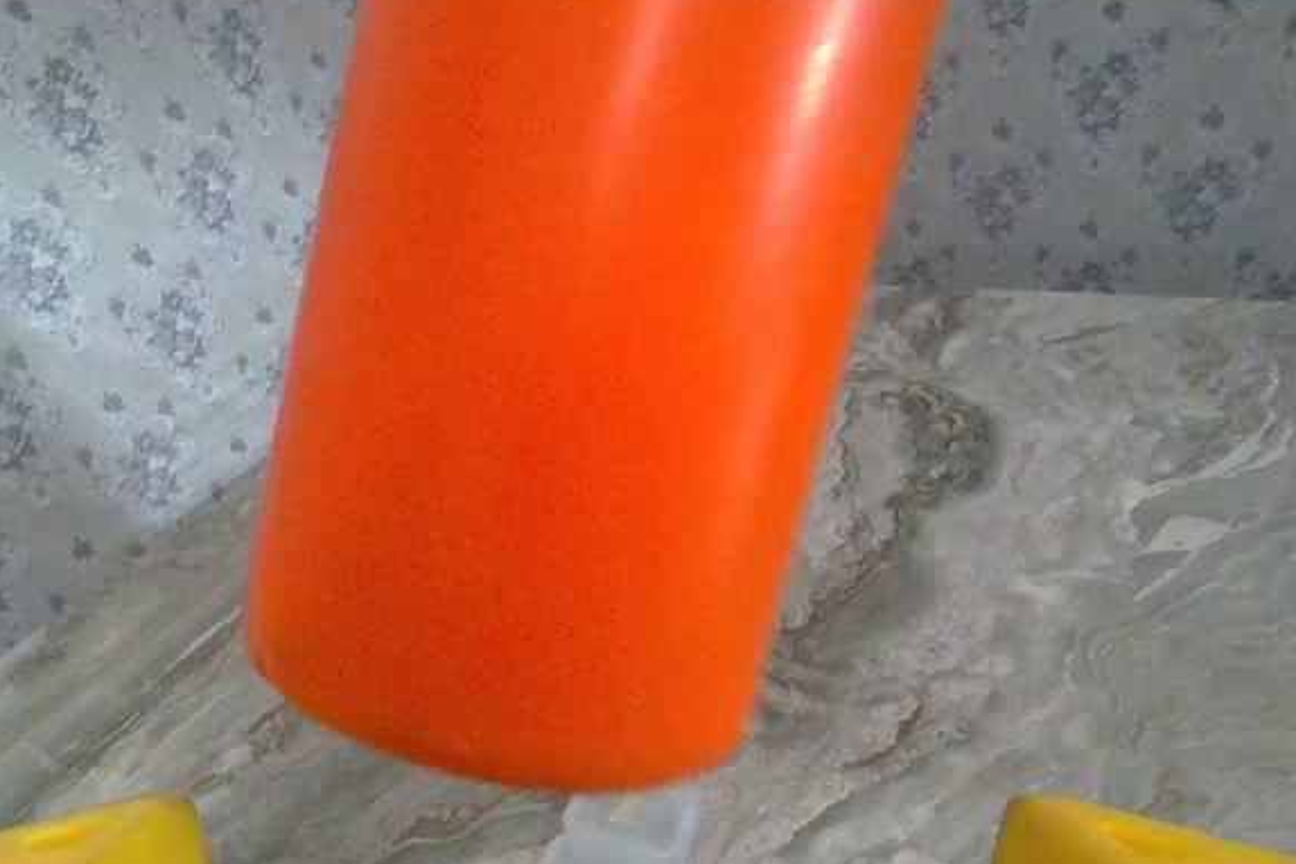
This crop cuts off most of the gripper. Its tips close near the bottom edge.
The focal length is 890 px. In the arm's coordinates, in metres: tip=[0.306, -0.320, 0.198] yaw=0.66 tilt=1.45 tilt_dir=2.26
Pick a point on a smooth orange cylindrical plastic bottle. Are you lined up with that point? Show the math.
Smooth orange cylindrical plastic bottle: at (606, 192)
Spot straight below the gripper: (597, 848)
Gap right in the image: about 0.015 m
Gap up in the image: about 0.010 m
Image right, in the arm's axes = (cos(yaw), sin(yaw)) = (cos(0.66), sin(0.66)) = (0.790, 0.613)
Image up, in the arm's axes = (-sin(yaw), cos(yaw)) = (-0.613, 0.790)
Move = gap right * image right + gap up * image up = 0.015 * (0.790, 0.613) + 0.010 * (-0.613, 0.790) = (0.006, 0.017) m
Target = tip + move = (0.306, -0.320) + (0.006, 0.017) = (0.312, -0.303) m
Length of the move = sqrt(0.006^2 + 0.017^2) = 0.018 m
Lined up (within 0.02 m)? 0.018 < 0.02, so yes
